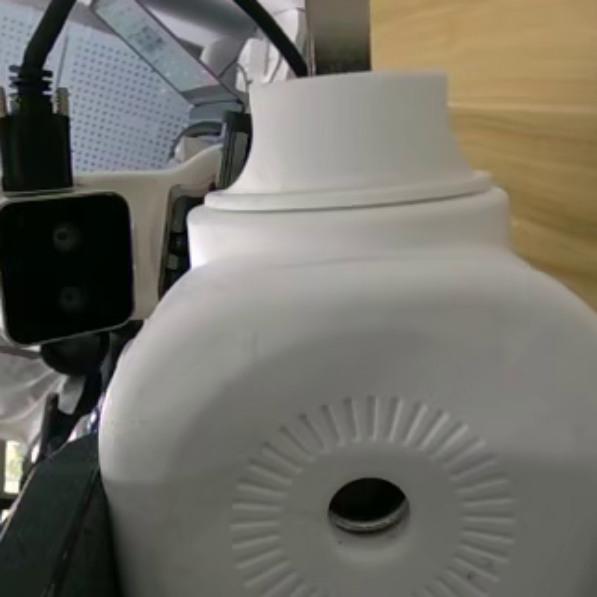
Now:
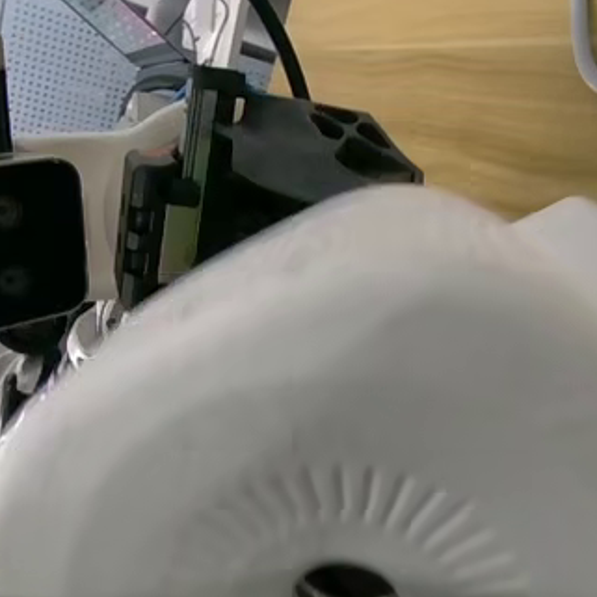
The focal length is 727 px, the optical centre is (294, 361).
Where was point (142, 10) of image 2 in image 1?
[197, 50]
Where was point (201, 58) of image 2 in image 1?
[252, 101]
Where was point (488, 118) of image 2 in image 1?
[529, 179]
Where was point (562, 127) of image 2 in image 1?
out of view
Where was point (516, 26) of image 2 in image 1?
[558, 94]
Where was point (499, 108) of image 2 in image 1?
[540, 171]
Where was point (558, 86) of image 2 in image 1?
out of view
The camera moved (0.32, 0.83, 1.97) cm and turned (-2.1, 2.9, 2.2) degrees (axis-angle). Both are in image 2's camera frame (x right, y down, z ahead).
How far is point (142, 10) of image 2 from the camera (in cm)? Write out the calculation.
Same point in image 1: (197, 50)
Lens distortion: too large to triangulate
Estimated depth ≈ 106.3 cm
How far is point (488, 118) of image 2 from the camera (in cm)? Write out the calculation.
Same point in image 1: (529, 179)
Lens distortion: small
With the camera's turn undone = (529, 179) rotated by (2.1, -2.9, -2.2) degrees = (484, 145)
Shift in y = 145 − 118 = 27 px
Pixels from centre = 145 − 361 = -216 px
Depth = (focal length × move down − pixels from centre × move ahead) ÷ shift = (727 × 0.83 − (-216) × 1.97) ÷ 27 = (603.41 − (-425.52)) ÷ 27 = 1028.93 ÷ 27 = 38.1 cm
